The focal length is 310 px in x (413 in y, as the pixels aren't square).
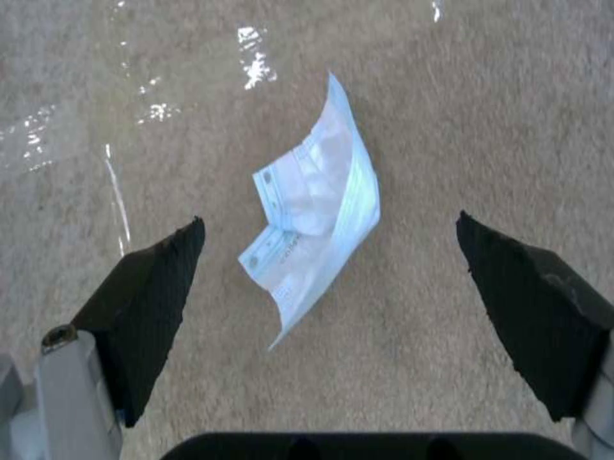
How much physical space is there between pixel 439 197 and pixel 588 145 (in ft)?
0.32

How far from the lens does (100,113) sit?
279 millimetres

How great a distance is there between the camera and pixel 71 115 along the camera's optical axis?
28.4 cm

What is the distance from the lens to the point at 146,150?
271 millimetres

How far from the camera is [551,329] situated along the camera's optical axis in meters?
0.08

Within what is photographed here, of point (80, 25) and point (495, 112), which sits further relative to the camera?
point (80, 25)

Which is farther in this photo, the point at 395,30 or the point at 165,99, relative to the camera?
the point at 165,99

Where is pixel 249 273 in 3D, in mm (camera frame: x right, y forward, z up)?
(-42, 226, -23)

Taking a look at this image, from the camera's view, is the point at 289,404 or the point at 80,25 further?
the point at 80,25

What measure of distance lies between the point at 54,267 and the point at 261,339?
0.20m

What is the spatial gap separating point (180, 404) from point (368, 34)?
0.26 metres

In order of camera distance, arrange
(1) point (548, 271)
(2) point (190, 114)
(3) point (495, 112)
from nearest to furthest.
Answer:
(1) point (548, 271) → (3) point (495, 112) → (2) point (190, 114)

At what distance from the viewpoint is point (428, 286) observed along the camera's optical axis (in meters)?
0.23

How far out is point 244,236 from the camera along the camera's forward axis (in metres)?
0.25

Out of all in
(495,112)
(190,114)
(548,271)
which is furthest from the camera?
(190,114)

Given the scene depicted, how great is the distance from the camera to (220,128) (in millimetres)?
260

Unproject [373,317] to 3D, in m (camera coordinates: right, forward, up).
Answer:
(0.049, 0.233, -0.048)

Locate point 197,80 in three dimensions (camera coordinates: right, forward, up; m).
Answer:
(-0.093, 0.266, 0.097)

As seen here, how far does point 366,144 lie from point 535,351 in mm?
173

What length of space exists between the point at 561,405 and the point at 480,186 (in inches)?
6.55

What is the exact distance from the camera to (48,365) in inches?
2.52

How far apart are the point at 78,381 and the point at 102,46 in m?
0.30

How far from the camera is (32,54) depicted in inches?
11.68
